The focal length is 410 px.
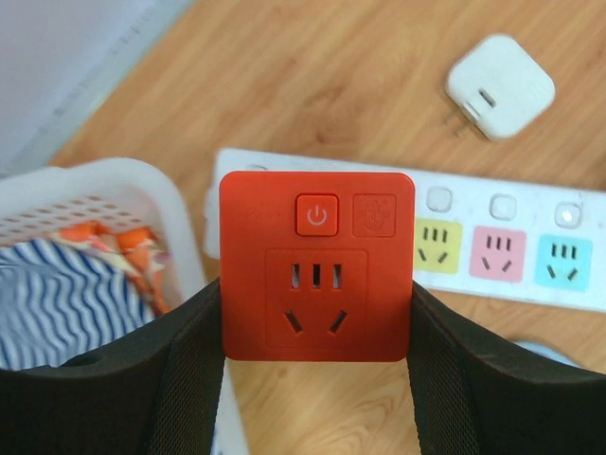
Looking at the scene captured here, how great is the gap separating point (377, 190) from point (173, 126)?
25.3 centimetres

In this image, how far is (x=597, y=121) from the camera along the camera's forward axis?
287 mm

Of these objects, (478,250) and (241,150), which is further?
(241,150)

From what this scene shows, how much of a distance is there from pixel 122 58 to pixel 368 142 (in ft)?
0.71

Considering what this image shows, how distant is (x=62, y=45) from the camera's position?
0.32 m

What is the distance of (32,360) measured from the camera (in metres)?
0.29

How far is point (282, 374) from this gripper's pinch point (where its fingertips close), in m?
0.18

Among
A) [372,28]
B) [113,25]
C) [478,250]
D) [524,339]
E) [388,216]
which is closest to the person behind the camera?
[388,216]

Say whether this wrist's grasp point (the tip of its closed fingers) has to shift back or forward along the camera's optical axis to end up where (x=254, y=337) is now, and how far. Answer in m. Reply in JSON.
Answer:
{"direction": "back", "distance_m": 0.024}

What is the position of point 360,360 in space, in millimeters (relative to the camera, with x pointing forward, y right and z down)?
(125, 18, 41)

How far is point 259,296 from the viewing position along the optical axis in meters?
0.12

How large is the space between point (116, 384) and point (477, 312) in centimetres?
27.9

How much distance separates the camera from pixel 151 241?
276 millimetres

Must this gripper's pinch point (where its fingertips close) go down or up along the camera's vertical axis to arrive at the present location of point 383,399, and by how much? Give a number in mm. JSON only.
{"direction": "down", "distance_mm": 106}

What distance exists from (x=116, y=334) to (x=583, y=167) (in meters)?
0.35

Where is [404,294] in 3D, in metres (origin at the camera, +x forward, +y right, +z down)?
(0.122, 0.031, 0.020)

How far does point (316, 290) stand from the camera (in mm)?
123

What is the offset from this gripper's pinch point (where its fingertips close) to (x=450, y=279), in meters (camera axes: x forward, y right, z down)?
(0.117, 0.092, 0.014)

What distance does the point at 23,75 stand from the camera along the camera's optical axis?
312 millimetres

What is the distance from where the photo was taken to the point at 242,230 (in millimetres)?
121

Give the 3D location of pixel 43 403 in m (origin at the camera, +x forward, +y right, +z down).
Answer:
(0.050, -0.031, 0.021)

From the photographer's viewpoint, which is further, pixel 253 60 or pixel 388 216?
pixel 253 60

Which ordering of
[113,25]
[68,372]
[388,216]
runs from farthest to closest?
[113,25] > [388,216] > [68,372]

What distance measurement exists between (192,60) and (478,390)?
0.33 meters

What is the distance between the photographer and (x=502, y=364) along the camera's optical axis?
7.0cm

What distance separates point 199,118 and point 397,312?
256 mm

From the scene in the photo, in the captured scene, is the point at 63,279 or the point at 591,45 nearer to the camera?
the point at 63,279
